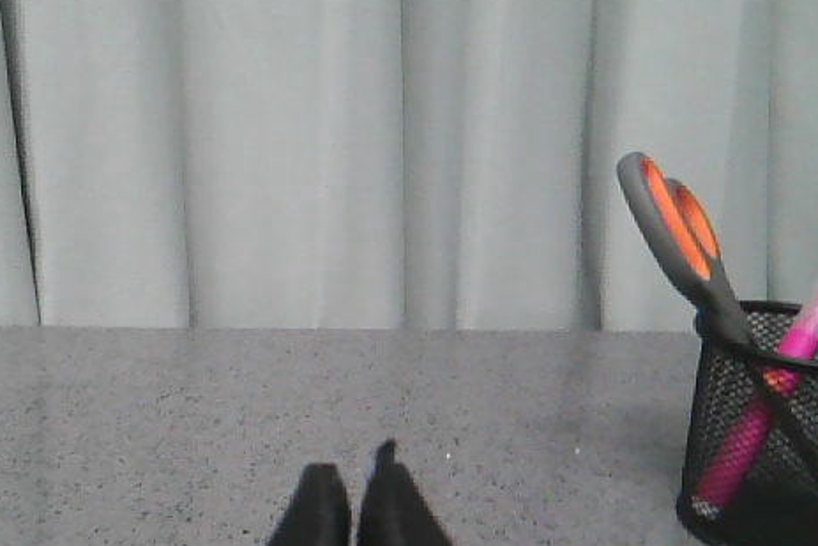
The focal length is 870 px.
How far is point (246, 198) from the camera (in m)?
0.644
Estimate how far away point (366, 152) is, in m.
0.612
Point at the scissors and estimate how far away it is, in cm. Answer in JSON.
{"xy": [668, 214], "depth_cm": 38.9}
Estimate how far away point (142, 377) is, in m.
0.551
